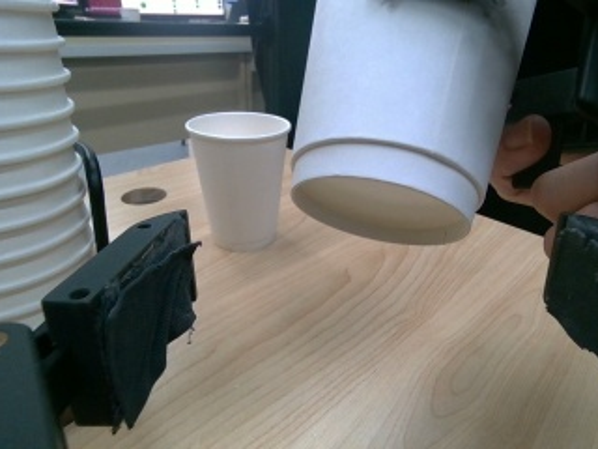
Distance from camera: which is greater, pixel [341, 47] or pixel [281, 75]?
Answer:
Pixel [281, 75].
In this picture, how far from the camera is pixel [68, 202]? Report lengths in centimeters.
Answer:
19.7 centimetres.
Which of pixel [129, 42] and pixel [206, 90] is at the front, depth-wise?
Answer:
Pixel [129, 42].
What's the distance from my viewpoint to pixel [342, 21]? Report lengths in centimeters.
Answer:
11.4 centimetres.
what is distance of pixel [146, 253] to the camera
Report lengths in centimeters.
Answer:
8.0 centimetres.
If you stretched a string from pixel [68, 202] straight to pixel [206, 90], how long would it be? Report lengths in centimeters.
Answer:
174.1 centimetres.
